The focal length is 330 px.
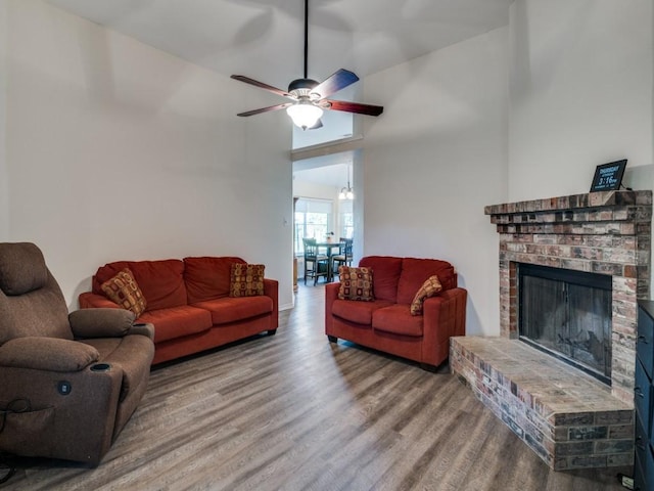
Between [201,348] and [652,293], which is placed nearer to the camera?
[652,293]

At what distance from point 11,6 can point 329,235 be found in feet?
26.3

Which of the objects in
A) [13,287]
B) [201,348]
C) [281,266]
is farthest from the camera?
[281,266]

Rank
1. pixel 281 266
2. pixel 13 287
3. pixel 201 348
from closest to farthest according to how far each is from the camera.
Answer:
pixel 13 287 < pixel 201 348 < pixel 281 266

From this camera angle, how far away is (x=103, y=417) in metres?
1.70

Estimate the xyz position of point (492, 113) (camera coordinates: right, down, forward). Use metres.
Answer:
(1.72, -1.38, 3.47)

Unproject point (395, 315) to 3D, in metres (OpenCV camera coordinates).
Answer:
(0.64, 0.65, 3.09)

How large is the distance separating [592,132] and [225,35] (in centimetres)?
339

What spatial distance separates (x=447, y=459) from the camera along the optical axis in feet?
6.02

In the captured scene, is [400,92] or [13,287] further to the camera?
[400,92]

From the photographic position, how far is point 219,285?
3879 millimetres

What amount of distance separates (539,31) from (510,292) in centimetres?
216

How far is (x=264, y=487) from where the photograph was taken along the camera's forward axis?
5.37 feet

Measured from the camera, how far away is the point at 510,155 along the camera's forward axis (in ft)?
10.1

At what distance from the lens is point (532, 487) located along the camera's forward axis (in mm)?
1641

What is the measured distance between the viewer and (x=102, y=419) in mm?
1695

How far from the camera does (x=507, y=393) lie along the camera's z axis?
7.13ft

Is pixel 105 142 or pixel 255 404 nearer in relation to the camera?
pixel 255 404

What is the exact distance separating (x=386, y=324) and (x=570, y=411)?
5.01 ft

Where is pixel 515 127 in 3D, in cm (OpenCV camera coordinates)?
(169, -106, 298)

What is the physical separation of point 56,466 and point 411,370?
252 cm

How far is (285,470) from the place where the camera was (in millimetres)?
1758

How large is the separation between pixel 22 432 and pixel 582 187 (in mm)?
3607
